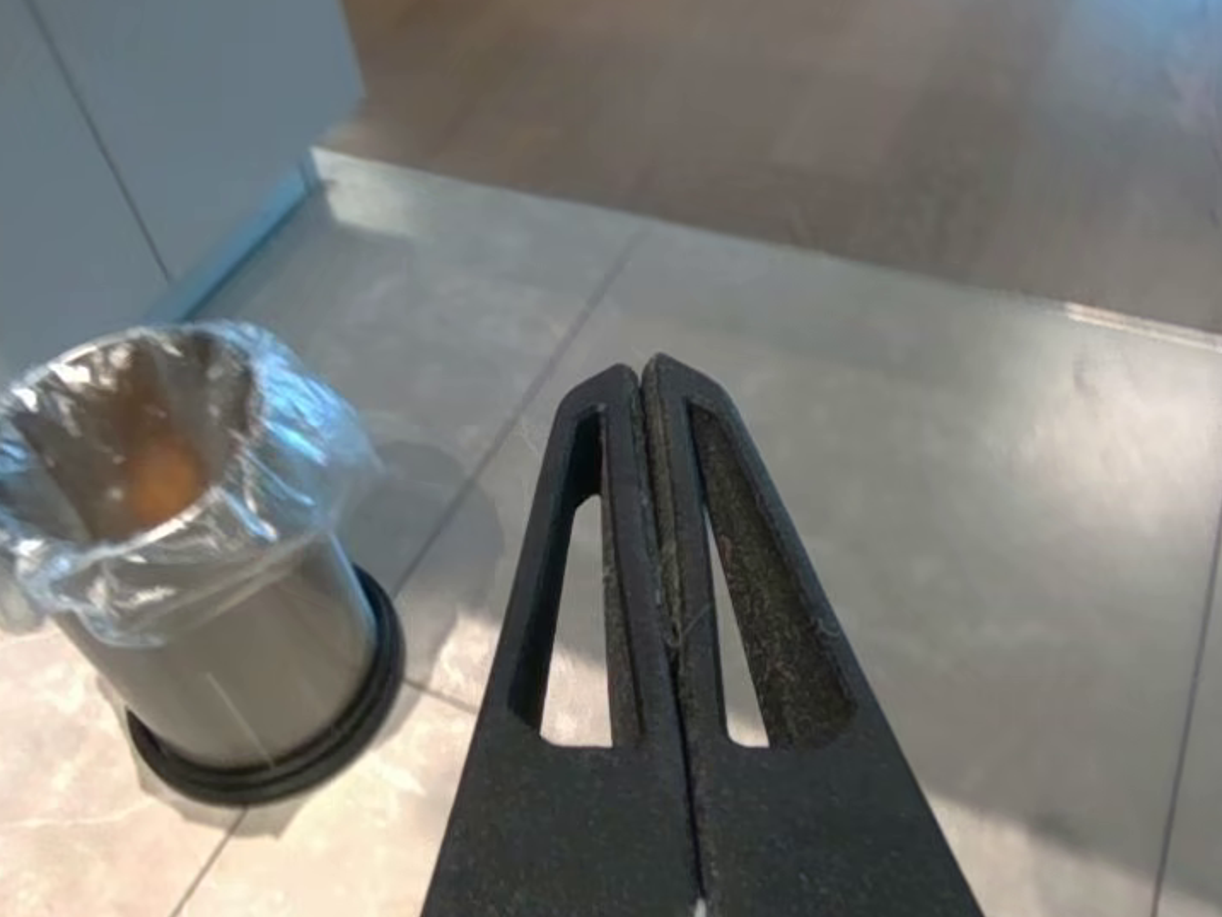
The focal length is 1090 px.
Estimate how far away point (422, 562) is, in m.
0.943
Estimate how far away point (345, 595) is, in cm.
78.9
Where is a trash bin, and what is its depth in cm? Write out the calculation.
Position in the image: (166, 470)
Opposite edges: (36, 369), (380, 722)
Size in pixels = sqrt((380 - 36)^2 + (722 - 369)^2) = 493 px
Real size: about 35.8 cm
Distance from the camera = focal length * real size / size in pixels = 1090 * 35.8 / 493 = 79.2 cm
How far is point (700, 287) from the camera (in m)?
1.114
